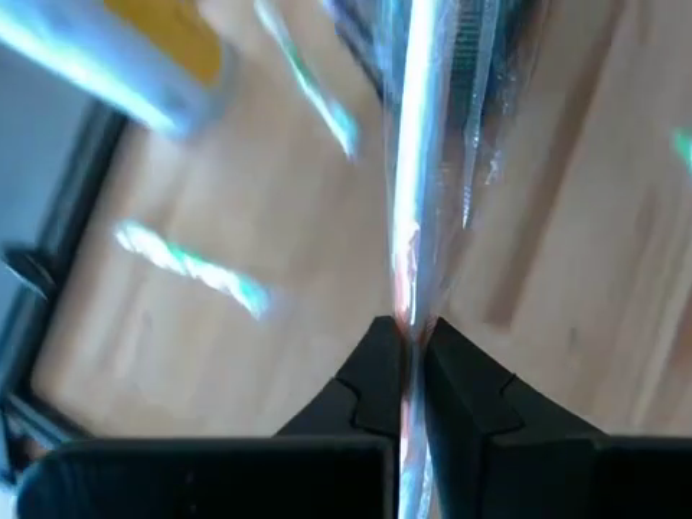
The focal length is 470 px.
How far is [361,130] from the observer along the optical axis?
1.225 feet

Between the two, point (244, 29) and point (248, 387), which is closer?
point (248, 387)

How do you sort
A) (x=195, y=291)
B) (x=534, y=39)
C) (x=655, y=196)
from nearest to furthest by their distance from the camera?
1. (x=655, y=196)
2. (x=534, y=39)
3. (x=195, y=291)

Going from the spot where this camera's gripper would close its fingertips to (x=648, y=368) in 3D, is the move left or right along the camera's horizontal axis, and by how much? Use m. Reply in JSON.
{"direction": "right", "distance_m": 0.166}

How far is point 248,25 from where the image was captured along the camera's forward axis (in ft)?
1.44

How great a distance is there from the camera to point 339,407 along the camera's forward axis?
6.5 cm

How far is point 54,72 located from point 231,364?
16.28 inches

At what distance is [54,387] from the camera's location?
0.46 meters

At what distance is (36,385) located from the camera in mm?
468

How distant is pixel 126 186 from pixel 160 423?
0.23 metres

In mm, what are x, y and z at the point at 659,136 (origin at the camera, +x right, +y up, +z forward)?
(198, 78, 287)

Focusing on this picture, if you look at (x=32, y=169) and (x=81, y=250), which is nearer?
(x=81, y=250)

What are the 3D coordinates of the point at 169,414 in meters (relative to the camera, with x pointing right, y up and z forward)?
(-0.151, -0.132, 0.400)

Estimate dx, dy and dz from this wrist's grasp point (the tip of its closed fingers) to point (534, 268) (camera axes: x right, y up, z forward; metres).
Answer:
(0.111, 0.014, 0.195)

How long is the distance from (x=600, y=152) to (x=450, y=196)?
0.10 meters

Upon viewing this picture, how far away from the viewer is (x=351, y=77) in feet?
1.27

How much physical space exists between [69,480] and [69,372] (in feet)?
1.62

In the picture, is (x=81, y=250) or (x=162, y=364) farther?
(x=81, y=250)

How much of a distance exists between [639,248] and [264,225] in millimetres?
275

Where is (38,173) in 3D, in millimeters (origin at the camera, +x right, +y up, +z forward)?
(-338, 94, 520)

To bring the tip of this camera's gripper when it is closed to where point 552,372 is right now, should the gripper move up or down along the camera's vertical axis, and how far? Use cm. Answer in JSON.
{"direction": "down", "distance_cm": 5.1}

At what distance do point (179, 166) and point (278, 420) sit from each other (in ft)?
0.82

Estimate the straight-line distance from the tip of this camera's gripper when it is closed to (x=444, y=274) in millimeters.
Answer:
225

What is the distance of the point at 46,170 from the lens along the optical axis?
51.3cm

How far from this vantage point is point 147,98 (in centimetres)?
38.2

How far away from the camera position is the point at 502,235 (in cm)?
31.6

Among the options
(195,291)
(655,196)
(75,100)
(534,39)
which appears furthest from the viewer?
(75,100)
